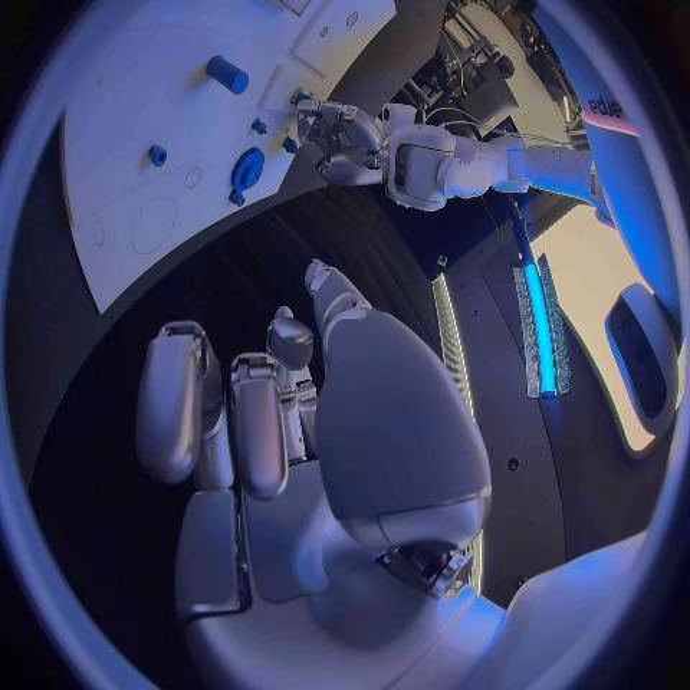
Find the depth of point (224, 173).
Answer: Roughly 0.7 feet.
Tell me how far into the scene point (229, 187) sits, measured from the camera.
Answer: Roughly 0.8 feet.
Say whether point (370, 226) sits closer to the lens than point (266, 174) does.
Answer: No.
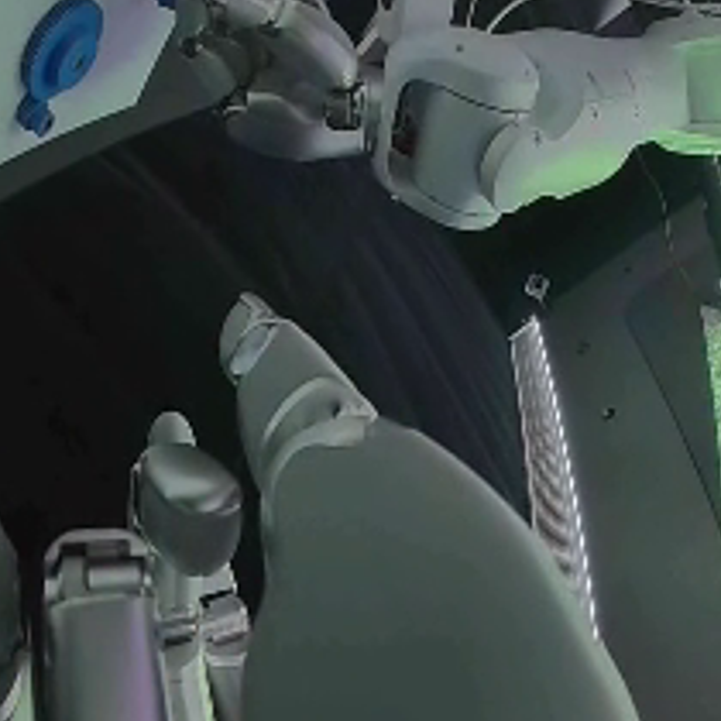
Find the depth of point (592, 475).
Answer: Roughly 6.3 feet.
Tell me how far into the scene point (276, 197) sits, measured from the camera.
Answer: Roughly 4.1 feet.
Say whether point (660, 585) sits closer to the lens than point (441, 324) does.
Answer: Yes.
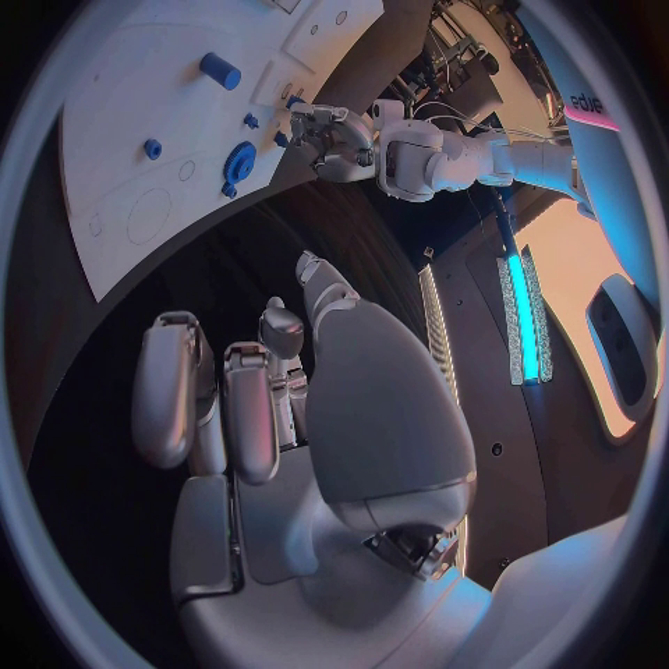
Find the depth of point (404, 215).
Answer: Roughly 8.8 feet.
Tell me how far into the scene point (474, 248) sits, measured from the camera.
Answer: Roughly 6.8 feet.
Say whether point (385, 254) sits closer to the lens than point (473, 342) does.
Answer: No.
